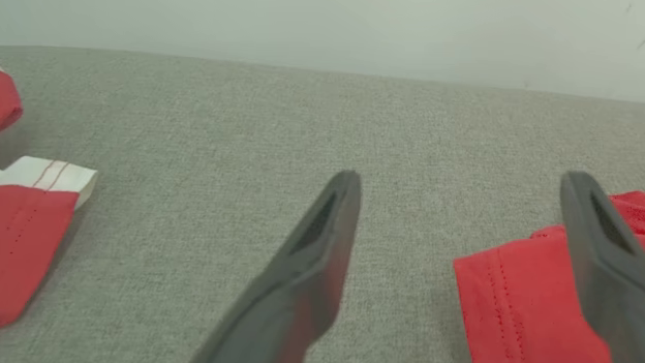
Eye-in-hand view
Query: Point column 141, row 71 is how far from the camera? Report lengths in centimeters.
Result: It's roughly 35.5 centimeters from the lens.
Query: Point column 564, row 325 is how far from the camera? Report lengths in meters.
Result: It's 0.155 meters away.
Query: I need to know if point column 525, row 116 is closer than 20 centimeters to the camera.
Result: no
